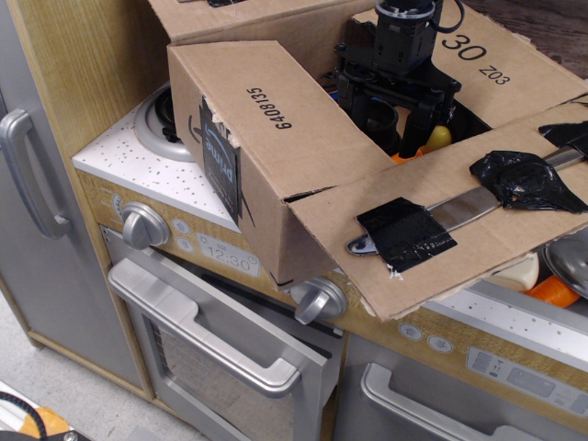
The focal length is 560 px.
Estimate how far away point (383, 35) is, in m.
0.390
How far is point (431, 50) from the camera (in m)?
0.419
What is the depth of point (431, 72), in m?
0.403
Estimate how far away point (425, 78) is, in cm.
39.6
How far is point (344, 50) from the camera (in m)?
0.422
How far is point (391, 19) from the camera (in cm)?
38.0
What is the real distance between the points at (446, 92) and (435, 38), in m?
0.052
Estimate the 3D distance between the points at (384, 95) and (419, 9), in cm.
7.2
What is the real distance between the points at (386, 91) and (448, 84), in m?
0.049
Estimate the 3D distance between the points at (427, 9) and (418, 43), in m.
0.026
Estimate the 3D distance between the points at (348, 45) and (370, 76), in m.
0.029
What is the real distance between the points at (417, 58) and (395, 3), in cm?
4.7
